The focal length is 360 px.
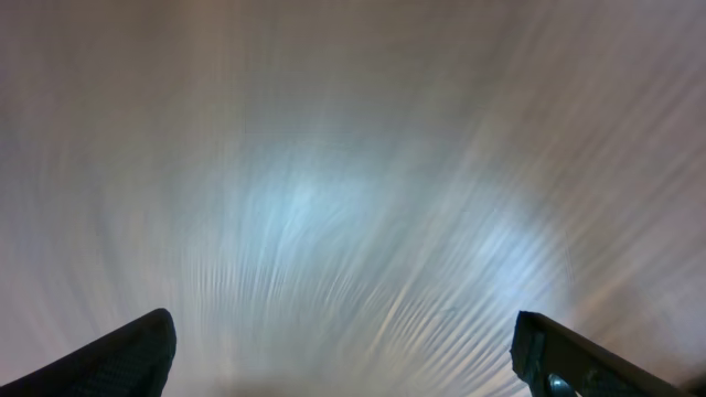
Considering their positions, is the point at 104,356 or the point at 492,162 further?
the point at 492,162

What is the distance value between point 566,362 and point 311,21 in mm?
151

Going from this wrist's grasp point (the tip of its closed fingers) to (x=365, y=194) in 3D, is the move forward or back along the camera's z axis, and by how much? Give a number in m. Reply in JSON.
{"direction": "forward", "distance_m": 0.111}

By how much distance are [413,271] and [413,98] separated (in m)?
0.12

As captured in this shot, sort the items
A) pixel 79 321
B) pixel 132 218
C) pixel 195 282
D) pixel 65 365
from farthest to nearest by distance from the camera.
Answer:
1. pixel 79 321
2. pixel 195 282
3. pixel 132 218
4. pixel 65 365

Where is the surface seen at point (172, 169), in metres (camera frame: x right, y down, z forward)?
(-0.109, -0.017, 0.220)

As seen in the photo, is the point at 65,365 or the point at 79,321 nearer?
the point at 65,365

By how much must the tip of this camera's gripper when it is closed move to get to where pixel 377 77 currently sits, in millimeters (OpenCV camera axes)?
(13, -90, 70)

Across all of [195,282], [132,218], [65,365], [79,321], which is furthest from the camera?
[79,321]

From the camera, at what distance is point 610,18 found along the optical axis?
135 millimetres

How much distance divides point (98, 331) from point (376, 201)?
355mm

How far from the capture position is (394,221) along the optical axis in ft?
0.70

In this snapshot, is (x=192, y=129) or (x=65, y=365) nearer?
(x=65, y=365)

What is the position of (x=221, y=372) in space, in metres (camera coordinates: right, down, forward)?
(-0.138, 0.189, 0.383)

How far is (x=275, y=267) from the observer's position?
0.851 ft

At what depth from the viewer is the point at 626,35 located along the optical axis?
138mm

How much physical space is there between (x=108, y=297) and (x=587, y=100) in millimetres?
393

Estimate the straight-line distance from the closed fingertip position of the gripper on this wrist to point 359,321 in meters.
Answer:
0.20

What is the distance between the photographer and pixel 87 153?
224 millimetres

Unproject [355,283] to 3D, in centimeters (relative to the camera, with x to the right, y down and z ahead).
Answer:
(0.4, 6.2, 25.5)

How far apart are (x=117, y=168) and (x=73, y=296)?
19.7 cm

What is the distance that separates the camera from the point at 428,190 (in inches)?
7.75

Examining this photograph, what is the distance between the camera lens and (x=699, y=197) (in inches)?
6.78

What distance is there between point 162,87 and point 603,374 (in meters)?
0.21

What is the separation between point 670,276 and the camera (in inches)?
8.03

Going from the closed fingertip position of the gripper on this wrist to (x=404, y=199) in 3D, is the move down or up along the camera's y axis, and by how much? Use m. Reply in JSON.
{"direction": "up", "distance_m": 0.034}

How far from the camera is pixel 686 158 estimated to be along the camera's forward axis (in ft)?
0.53
